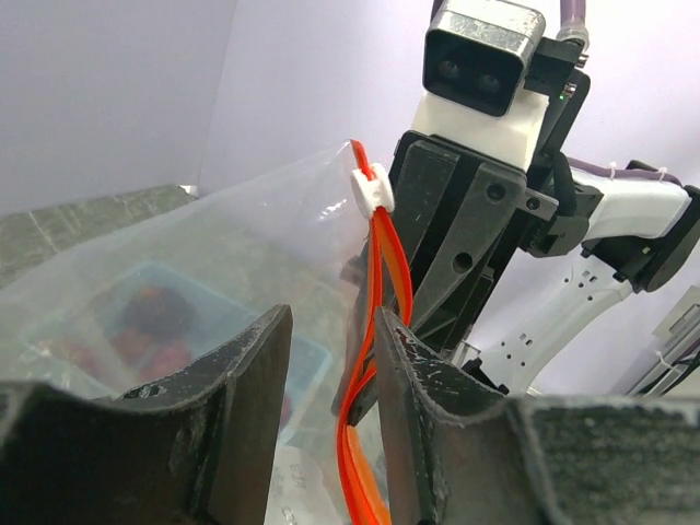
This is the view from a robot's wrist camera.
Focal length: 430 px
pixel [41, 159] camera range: 70 centimeters
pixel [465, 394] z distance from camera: 8 centimeters
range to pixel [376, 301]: 18 centimeters
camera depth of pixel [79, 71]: 67 centimeters
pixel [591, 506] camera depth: 3 centimeters
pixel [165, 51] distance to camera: 78 centimeters
